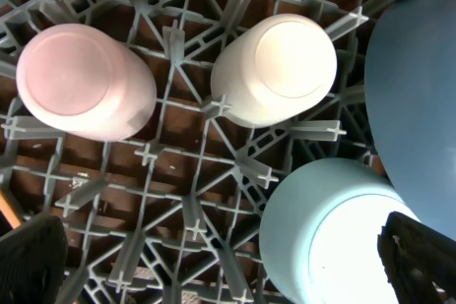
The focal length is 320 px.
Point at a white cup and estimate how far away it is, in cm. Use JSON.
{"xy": [274, 72], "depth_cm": 17.6}
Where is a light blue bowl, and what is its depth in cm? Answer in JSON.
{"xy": [451, 58], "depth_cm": 18.6}
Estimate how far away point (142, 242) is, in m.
0.245
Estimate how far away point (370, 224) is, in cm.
19.7
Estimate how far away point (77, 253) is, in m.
0.270
